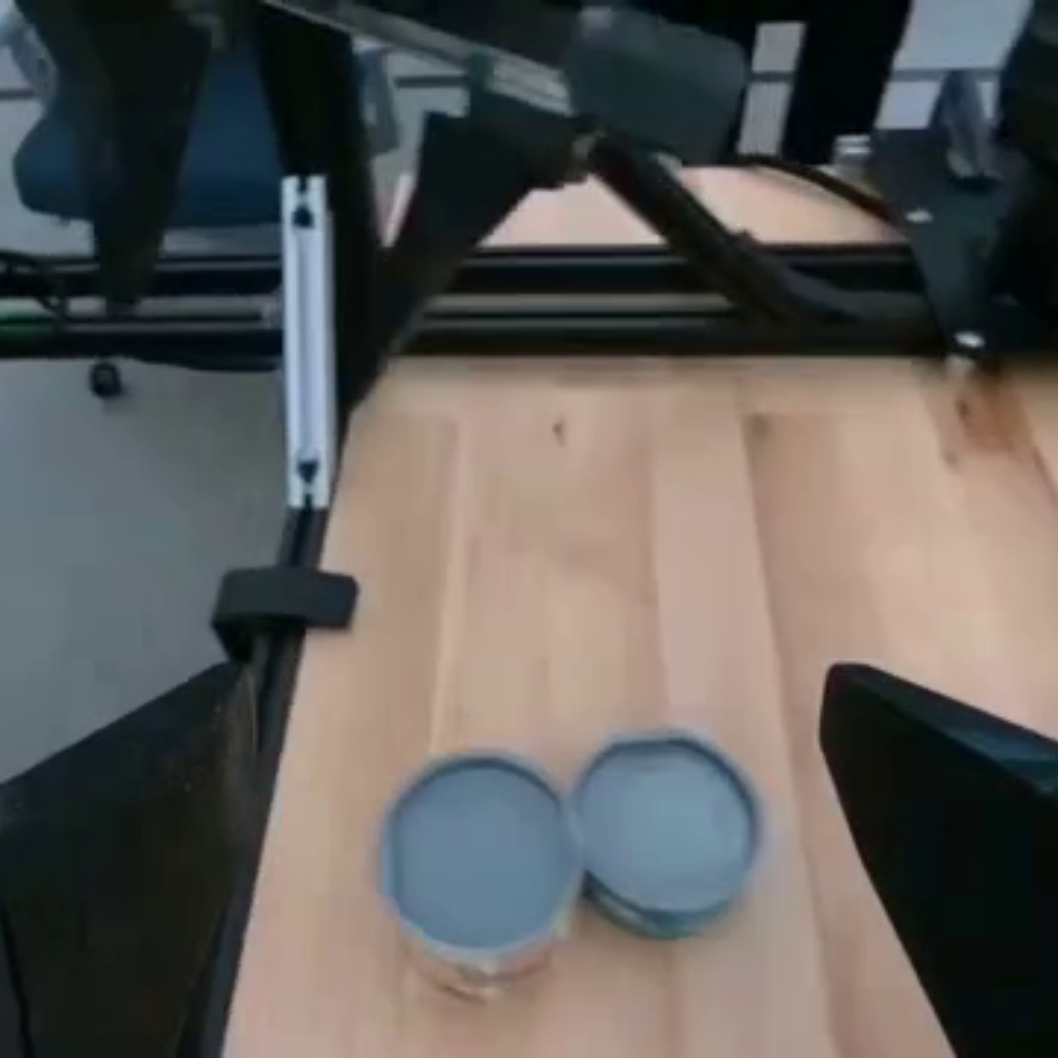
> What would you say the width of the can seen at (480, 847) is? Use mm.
60
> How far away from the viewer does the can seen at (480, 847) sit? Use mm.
296
